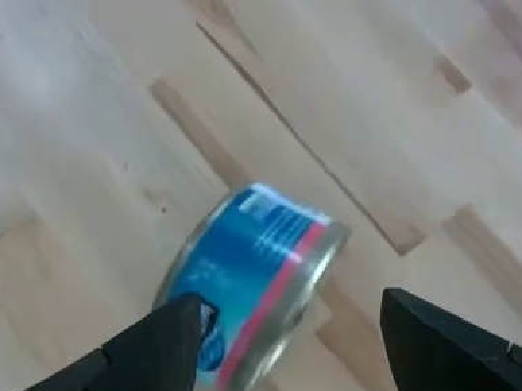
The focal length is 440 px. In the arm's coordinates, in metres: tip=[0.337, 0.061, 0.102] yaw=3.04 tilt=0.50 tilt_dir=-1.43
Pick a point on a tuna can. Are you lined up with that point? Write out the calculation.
Tuna can: at (262, 248)
Going straight down, the gripper lands at: (304, 310)
Error right in the image ≈ -0.014 m
Error up in the image ≈ 0.020 m
Image right, in the arm's axes = (cos(yaw), sin(yaw)) = (cos(3.04), sin(3.04)) = (-0.995, 0.101)
Image up, in the arm's axes = (-sin(yaw), cos(yaw)) = (-0.101, -0.995)
Move = error right × image right + error up × image up = -0.014 × (-0.995, 0.101) + 0.020 × (-0.101, -0.995) = (0.012, -0.021) m
New position = tip + move = (0.337, 0.061) + (0.012, -0.021) = (0.349, 0.040) m
Distance to move = √(0.012² + (-0.021)²) = 0.024 m
Lined up (within 0.02 m)? 0.024 ≥ 0.02, so no
